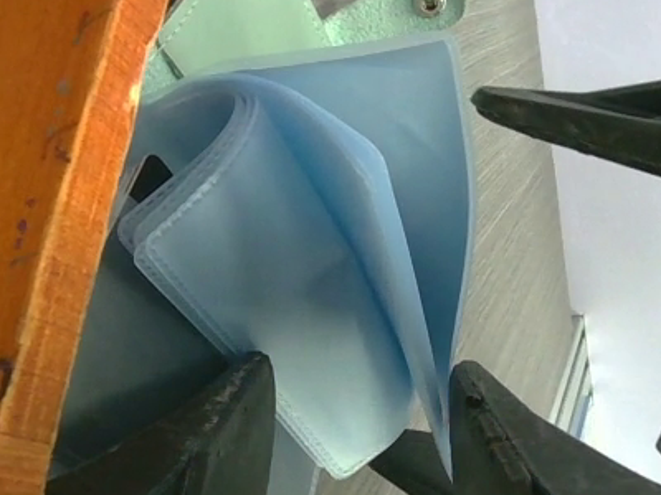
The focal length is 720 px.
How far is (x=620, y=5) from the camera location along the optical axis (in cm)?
48.8

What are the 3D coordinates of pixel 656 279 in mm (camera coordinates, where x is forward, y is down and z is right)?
(559, 26, 263)

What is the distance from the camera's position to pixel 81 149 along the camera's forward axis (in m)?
0.070

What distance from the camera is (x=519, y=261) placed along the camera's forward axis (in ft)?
1.378

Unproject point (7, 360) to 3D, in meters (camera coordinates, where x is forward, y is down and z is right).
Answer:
(0.062, 0.010, -0.027)

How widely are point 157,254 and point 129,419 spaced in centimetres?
2.8

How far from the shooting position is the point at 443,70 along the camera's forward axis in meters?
0.126

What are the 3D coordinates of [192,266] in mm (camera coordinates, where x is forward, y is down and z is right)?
(118, 3, -22)

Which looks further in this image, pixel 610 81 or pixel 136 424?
pixel 610 81

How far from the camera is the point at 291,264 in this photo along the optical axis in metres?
0.132

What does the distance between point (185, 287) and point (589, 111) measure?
0.086m

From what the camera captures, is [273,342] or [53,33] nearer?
[53,33]

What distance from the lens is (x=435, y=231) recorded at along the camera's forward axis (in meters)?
0.131

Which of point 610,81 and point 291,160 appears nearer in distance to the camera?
point 291,160

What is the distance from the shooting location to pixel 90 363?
0.369 ft

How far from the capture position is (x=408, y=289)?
0.419 ft

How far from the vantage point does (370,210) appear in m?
0.123

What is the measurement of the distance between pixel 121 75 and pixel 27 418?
0.036 meters

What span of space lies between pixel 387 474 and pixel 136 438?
0.316ft

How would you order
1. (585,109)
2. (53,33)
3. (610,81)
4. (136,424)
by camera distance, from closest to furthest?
(53,33) → (136,424) → (585,109) → (610,81)

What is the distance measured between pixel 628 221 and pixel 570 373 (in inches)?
4.96

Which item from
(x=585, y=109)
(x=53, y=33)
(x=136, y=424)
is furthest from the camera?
(x=585, y=109)

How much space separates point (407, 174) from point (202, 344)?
4.8 centimetres
